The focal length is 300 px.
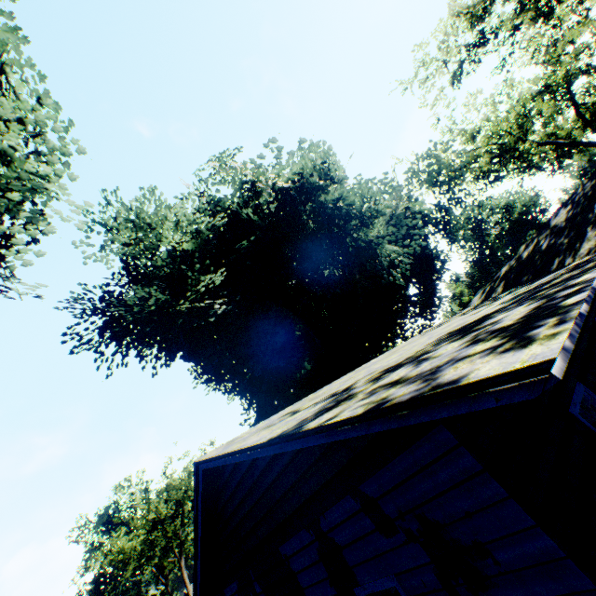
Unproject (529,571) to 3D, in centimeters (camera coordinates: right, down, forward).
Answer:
(191, 226, 246)

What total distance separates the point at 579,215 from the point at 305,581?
14159mm

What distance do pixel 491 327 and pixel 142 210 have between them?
18.0 m

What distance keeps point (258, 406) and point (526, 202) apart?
3542 inches

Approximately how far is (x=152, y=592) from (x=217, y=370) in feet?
292

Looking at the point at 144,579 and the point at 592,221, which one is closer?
the point at 592,221

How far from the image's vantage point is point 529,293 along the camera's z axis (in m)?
6.12

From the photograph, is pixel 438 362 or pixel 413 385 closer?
pixel 413 385

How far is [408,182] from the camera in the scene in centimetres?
2161

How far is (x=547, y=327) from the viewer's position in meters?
2.39

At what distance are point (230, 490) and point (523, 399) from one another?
6.87m

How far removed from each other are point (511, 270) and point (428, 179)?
9977mm

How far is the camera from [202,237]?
56.7 ft

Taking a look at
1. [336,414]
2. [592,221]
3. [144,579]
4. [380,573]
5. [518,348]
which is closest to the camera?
[518,348]

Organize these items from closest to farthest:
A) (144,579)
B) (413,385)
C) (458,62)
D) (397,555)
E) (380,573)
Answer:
(413,385), (397,555), (380,573), (458,62), (144,579)

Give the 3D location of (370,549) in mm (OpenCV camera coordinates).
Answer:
(920, 3210, 3797)

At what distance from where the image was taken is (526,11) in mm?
19047

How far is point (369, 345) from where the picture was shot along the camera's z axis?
84.7 feet

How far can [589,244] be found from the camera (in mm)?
9203

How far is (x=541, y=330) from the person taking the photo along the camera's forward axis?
7.83ft

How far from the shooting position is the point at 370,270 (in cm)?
2461

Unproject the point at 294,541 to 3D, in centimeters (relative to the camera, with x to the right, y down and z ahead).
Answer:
(-6, 418, 512)
